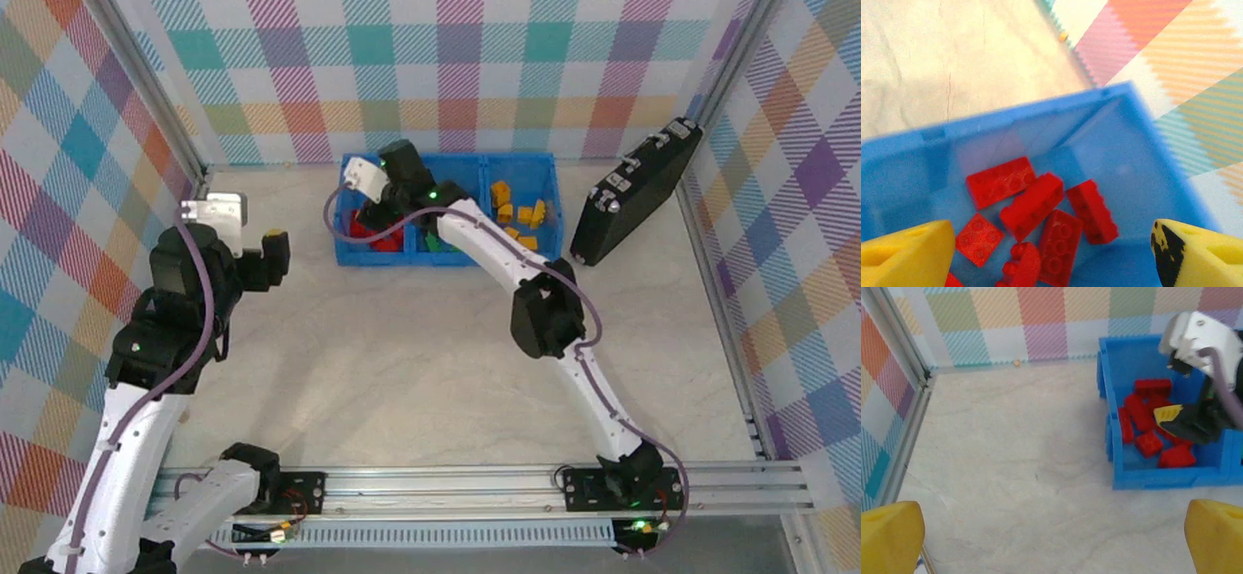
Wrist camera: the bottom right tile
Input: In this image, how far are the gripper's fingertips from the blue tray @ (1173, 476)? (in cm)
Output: 36.0
